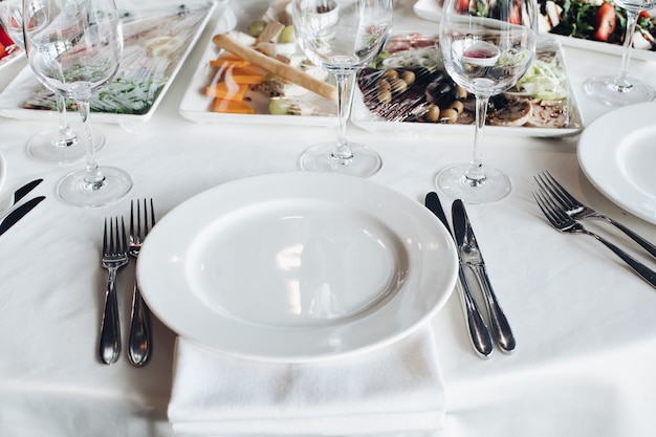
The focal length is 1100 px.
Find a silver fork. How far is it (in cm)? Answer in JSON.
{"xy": [138, 304], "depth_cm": 94.1}
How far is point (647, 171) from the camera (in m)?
1.091
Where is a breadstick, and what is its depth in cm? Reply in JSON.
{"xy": [276, 67], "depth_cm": 125.4}
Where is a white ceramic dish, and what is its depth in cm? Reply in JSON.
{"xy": [298, 266], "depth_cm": 97.0}
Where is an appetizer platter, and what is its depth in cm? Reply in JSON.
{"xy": [450, 105], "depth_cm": 120.7}
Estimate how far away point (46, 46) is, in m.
1.040
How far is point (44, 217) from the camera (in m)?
1.072
